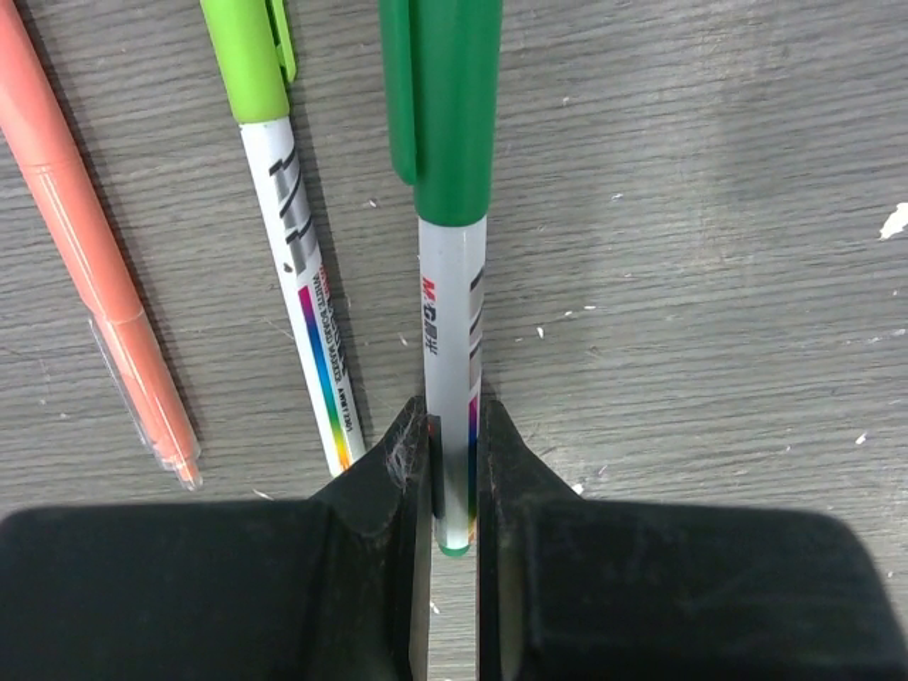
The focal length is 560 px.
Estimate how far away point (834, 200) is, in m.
0.119
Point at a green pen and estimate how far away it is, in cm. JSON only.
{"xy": [440, 46], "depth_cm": 6.1}
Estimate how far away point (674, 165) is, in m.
0.117
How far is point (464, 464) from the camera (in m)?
0.115
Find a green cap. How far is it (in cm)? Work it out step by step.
Position in the image: (250, 34)
Edges: (219, 64), (291, 49)
Span in the image = √((291 − 219)² + (64 − 49)²) = 74 px
True span ≈ 1.4 cm
Depth = focal length × true span / span in the image = 560 × 1.4 / 74 = 10.6 cm
